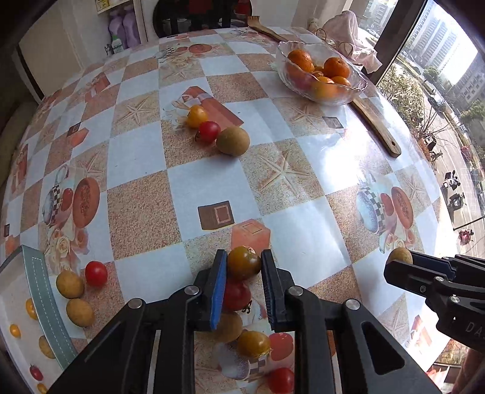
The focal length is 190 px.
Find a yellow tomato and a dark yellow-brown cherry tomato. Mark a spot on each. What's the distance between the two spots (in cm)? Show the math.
Yellow tomato: at (253, 344), depth ≈ 9.8 cm
Dark yellow-brown cherry tomato: at (243, 262), depth ≈ 11.3 cm
Gap across the image ≈ 5.5 cm
Depth gap = 11.3 - 9.8 = 1.5 cm
Distance = √(gap across the image² + depth gap²) = √(5.5² + 1.5²) = 5.7 cm
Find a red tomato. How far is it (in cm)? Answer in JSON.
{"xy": [96, 273], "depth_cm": 10.2}
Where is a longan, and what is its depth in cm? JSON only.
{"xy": [232, 141], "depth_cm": 14.4}
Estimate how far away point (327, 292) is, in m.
0.13
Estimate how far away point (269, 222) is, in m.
0.14
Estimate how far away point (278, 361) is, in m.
0.11
